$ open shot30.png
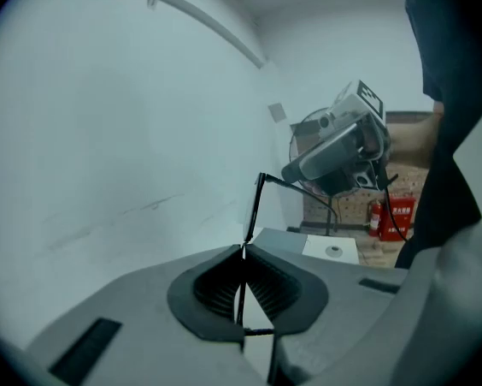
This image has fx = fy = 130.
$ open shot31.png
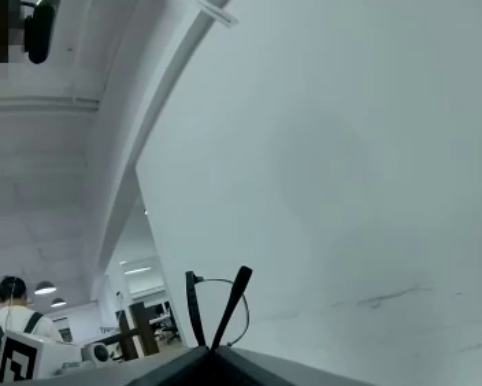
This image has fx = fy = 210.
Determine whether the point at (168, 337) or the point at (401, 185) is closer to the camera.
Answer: point at (401, 185)
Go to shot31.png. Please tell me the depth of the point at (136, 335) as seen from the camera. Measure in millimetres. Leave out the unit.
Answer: 1628
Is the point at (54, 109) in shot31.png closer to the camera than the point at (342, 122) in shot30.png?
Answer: no
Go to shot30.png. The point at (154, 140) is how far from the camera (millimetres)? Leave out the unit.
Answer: 372
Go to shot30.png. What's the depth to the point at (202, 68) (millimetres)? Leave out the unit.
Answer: 500
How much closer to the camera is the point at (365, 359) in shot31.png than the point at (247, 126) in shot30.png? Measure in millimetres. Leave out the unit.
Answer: 505
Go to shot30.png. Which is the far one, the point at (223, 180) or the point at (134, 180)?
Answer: point at (223, 180)
